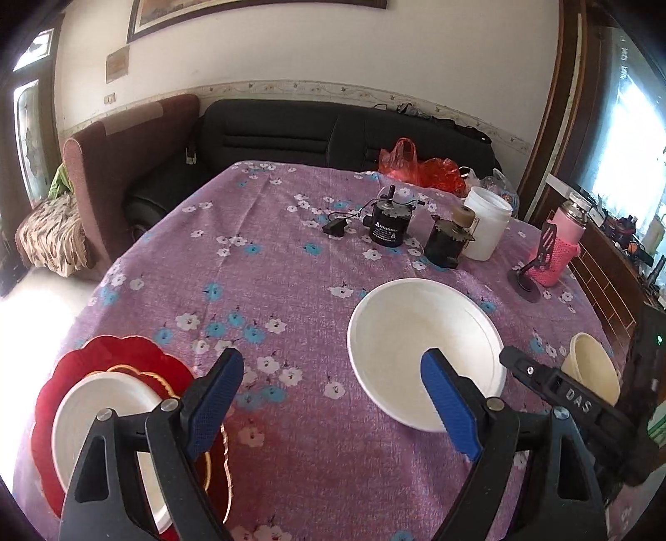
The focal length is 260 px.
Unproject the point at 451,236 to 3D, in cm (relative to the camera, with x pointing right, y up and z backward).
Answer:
(16.8, 6.2, -33.0)

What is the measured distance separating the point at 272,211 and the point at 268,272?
0.151 meters

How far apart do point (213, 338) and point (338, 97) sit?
1.553 m

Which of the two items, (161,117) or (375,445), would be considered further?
(161,117)

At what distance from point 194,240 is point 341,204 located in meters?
0.262

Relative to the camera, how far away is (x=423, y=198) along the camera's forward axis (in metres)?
0.495

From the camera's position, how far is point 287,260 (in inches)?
12.89

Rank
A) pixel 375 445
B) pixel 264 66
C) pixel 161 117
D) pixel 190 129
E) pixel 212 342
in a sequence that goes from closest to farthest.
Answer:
pixel 375 445 < pixel 212 342 < pixel 161 117 < pixel 264 66 < pixel 190 129

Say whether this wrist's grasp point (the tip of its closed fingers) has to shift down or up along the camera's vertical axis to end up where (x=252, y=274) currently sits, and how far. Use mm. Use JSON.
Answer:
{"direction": "up", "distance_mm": 43}

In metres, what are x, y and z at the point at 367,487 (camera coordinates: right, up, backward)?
(0.027, -0.161, -0.149)

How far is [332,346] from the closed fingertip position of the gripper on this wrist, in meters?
0.119

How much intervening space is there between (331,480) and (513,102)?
203.5 centimetres

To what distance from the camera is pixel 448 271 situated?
1.172 feet

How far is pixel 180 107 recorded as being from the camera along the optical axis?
106.6cm

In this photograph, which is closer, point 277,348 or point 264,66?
point 277,348

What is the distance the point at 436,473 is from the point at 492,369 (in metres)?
0.106

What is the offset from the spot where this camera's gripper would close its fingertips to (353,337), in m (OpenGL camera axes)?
(0.016, -0.011, -0.072)

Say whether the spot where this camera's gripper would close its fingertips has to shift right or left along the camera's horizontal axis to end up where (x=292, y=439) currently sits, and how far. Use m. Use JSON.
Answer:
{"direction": "left", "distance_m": 0.032}

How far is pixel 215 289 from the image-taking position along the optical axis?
27.2cm

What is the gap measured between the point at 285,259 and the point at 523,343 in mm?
336

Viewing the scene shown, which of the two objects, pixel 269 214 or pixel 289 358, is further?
pixel 269 214

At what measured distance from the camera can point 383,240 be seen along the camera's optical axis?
0.374 m

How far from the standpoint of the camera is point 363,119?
1157 millimetres

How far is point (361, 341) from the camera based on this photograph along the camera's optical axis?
0.207m

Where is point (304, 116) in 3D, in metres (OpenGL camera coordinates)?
(-0.153, 0.878, -1.165)

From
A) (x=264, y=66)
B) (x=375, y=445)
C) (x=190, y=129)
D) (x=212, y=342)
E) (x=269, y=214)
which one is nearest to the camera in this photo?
(x=375, y=445)

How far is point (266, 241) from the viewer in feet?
1.156
